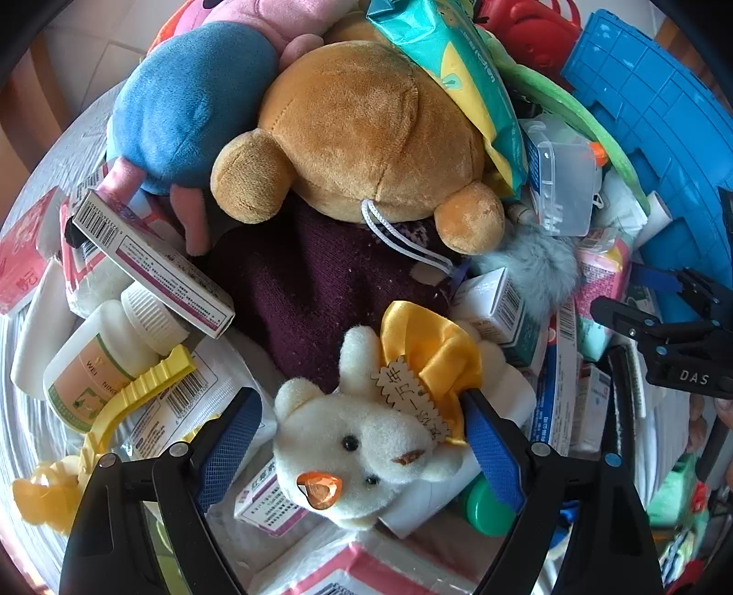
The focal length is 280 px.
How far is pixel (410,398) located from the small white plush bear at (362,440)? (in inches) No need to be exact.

approximately 1 inch

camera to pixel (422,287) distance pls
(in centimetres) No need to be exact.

approximately 14 centimetres

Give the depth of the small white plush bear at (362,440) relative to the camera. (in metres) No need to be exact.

approximately 0.09 metres

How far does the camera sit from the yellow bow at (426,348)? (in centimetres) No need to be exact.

approximately 11 centimetres

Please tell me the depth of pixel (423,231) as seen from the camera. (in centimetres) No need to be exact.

approximately 14 centimetres

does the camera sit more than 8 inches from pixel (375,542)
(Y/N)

N

